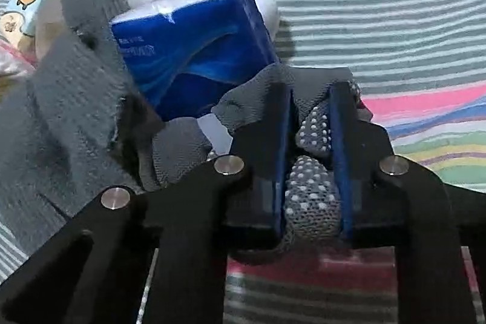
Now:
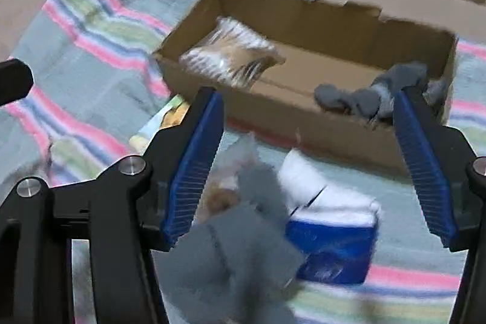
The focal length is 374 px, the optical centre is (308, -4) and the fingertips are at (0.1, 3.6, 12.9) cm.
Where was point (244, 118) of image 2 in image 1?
out of view
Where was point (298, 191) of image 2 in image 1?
[149, 0]
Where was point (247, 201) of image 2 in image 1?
[70, 28]
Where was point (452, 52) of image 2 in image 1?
out of view
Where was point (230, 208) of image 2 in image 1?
[52, 47]
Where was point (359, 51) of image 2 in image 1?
out of view
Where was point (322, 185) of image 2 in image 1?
out of view
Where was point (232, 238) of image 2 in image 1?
[46, 86]
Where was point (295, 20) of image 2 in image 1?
out of view
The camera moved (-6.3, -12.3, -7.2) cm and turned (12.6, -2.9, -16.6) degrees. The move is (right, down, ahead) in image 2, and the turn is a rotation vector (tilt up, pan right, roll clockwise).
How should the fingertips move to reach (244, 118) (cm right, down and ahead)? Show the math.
Match in image 1: out of view, so can't triangulate
Depth ~ 31.1 cm
Right of the camera ~ -5.6 cm
Down from the camera ~ 10.7 cm
Offset = (right, down, depth) - fingertips = (-5.6, 10.7, 31.1) - (0.1, 3.6, 12.9) = (-5.7, 7.1, 18.2) cm
Between the fingers? no
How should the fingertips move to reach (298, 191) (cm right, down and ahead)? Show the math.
Match in image 1: (149, 0)
Lens distortion: too large to triangulate
Depth ~ 24.4 cm
Right of the camera ~ -0.7 cm
Down from the camera ~ 14.1 cm
Offset = (right, down, depth) - fingertips = (-0.7, 14.1, 24.4) - (0.1, 3.6, 12.9) = (-0.8, 10.5, 11.5) cm
Between the fingers? no
